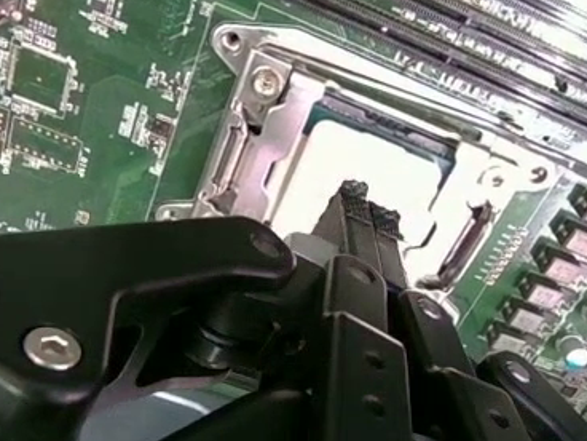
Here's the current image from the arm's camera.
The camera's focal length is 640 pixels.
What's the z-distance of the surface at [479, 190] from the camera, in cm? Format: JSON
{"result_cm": 18.1}

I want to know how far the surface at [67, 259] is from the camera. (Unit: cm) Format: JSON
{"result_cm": 8.6}

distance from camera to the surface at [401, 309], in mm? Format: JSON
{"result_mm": 120}

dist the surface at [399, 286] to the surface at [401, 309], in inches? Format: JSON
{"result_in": 0.3}

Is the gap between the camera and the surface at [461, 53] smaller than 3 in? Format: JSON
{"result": false}

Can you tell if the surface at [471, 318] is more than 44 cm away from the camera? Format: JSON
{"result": false}

